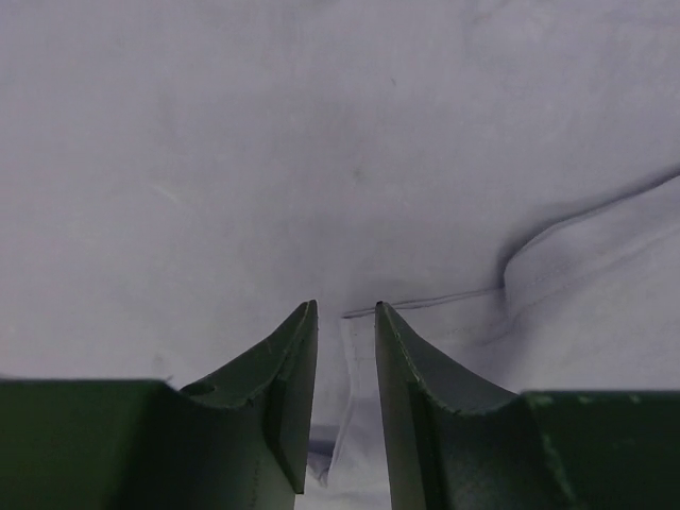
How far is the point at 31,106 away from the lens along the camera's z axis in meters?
0.177

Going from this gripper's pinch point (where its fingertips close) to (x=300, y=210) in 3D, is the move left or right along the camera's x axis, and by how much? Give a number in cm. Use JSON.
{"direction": "left", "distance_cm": 1.9}

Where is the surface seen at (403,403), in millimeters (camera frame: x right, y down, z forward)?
(10, 25, 74)

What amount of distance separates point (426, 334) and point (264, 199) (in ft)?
0.304

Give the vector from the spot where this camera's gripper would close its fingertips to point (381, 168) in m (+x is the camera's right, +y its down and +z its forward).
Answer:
(0.015, -0.056, 0.022)

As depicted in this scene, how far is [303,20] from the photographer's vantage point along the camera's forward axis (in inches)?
6.31

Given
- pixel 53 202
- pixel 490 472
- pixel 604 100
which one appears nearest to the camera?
pixel 490 472

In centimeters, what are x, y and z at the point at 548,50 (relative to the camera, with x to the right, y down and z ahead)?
(7.5, -7.9, 15.6)

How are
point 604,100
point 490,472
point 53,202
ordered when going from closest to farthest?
point 490,472 < point 604,100 < point 53,202

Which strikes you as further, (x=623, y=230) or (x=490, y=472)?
(x=623, y=230)

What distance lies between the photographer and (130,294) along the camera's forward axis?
0.195m

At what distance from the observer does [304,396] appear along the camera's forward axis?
0.342 ft

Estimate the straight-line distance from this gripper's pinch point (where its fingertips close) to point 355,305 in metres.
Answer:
0.038

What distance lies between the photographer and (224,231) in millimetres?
183

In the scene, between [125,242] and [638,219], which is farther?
[125,242]

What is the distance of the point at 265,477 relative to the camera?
0.216 ft

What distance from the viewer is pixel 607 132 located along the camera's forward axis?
161mm

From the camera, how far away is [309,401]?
119 millimetres

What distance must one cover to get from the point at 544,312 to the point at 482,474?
0.149 metres

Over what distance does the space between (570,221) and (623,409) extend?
15.5 cm

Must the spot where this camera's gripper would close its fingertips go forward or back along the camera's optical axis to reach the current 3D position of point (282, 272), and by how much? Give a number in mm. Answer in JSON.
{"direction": "forward", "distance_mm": 37}

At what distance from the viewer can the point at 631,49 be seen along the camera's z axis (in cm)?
15.3

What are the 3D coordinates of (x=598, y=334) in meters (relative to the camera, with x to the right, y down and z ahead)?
(0.109, 0.032, 0.180)

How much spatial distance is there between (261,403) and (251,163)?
0.131m

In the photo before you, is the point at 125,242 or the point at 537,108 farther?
the point at 125,242

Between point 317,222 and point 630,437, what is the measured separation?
0.508 ft

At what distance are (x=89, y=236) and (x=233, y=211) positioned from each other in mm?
70
